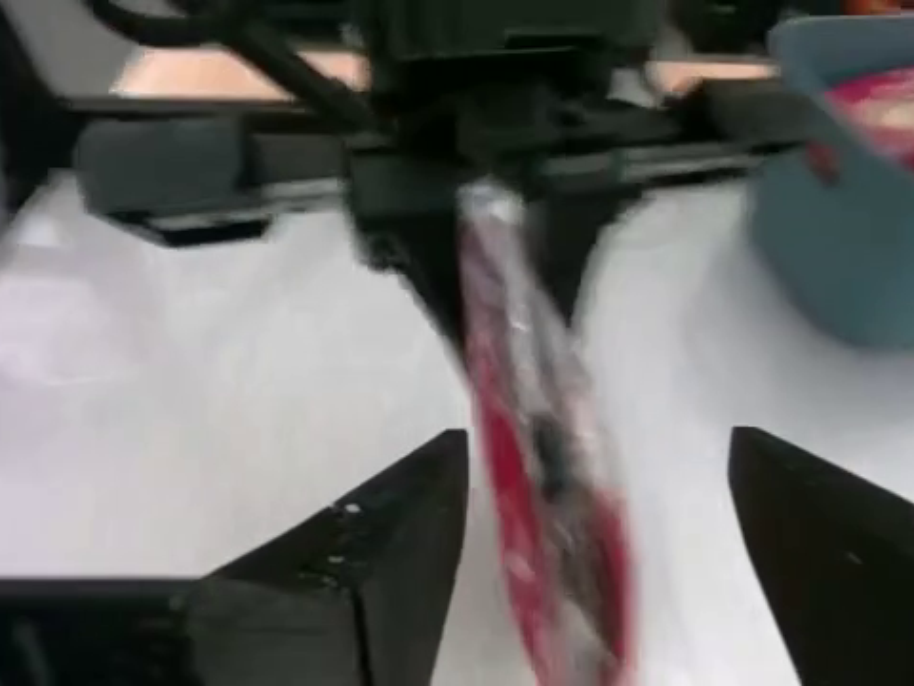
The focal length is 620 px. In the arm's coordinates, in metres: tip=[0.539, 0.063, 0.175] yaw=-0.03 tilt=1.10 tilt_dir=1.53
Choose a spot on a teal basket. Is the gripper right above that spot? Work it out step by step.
Teal basket: at (874, 241)
Where the gripper would land: (590, 495)
Offset right in the image ~ 0.157 m
Offset up in the image ~ 0.186 m
Image right, in the arm's axes = (cos(yaw), sin(yaw)) = (cos(-0.03), sin(-0.03)) = (1.000, -0.030)
Image up, in the arm's axes = (-sin(yaw), cos(yaw)) = (0.030, 1.000)
Move = offset right * image right + offset up * image up = 0.157 * (1.000, -0.030) + 0.186 * (0.030, 1.000) = (0.163, 0.181) m
Target = tip + move = (0.539, 0.063) + (0.163, 0.181) = (0.702, 0.244) m
Distance to move = sqrt(0.163**2 + 0.181**2) = 0.244 m
Lined up (within 0.02 m)? 0.244 >= 0.02, so no
